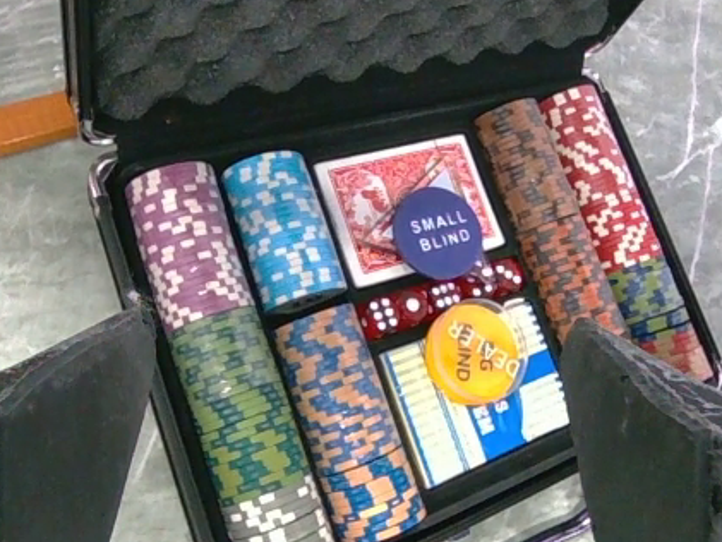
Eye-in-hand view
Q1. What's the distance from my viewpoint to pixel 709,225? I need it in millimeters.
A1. I'd say 486 mm.

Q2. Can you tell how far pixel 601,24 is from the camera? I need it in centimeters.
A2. Close to 41 cm.

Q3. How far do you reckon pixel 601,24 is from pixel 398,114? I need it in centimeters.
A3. ~14 cm

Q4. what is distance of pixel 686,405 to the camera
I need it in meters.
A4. Roughly 0.09 m.

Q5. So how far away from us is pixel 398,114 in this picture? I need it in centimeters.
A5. Depth: 37 cm.

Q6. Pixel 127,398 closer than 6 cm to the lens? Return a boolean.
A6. False

